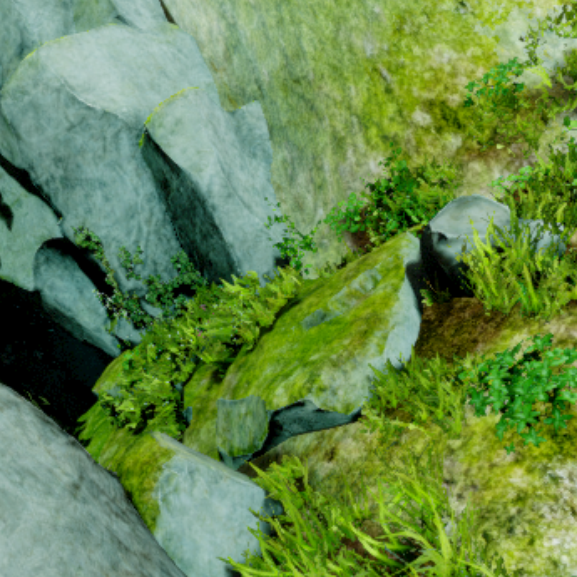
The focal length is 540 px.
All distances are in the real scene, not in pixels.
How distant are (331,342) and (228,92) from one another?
5.40 m

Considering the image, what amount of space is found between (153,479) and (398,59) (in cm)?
624

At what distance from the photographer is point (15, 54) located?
7.87 meters

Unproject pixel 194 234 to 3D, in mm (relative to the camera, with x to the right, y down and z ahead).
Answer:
(-1445, -774, 8024)

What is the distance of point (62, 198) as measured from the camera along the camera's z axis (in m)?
7.99

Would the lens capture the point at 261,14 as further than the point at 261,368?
Yes

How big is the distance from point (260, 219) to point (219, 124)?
57.3 inches

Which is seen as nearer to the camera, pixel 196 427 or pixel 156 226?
pixel 196 427

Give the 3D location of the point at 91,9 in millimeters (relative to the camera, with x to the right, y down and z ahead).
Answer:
(-2988, -4130, 8083)

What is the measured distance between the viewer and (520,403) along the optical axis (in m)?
3.05

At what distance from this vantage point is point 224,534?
3.36 metres

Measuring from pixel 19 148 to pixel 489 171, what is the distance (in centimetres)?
641

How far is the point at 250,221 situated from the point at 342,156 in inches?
59.9

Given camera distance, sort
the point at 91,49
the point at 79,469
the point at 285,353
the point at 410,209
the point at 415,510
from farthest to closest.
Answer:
the point at 91,49 → the point at 410,209 → the point at 285,353 → the point at 415,510 → the point at 79,469

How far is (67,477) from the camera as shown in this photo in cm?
230

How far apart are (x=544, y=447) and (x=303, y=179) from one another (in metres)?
5.89

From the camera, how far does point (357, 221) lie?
24.1 ft

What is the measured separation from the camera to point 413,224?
6.77 meters

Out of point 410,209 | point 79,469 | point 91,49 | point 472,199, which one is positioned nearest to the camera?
point 79,469

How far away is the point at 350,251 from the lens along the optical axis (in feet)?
22.9

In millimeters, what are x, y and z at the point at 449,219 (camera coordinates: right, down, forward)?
(1210, -506, 4368)

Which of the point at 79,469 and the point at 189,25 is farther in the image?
the point at 189,25

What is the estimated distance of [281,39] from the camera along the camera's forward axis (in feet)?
26.2
